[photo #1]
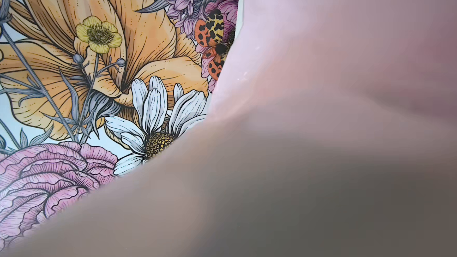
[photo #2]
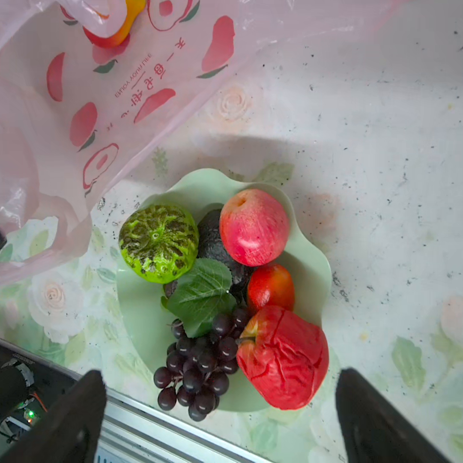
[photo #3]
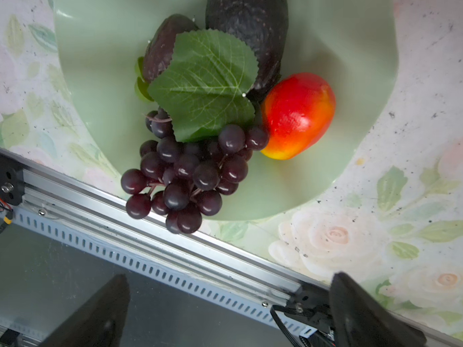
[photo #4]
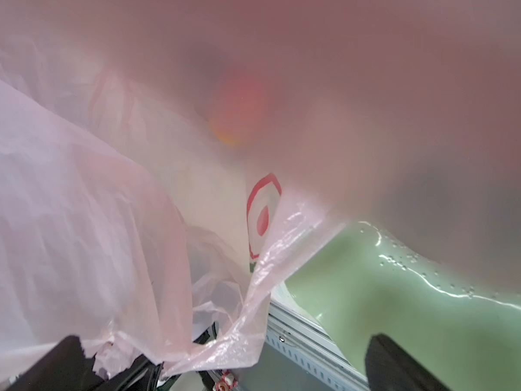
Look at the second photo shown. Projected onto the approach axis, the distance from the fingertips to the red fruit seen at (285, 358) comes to 3.5 inches.
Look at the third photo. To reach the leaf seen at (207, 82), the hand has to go left.
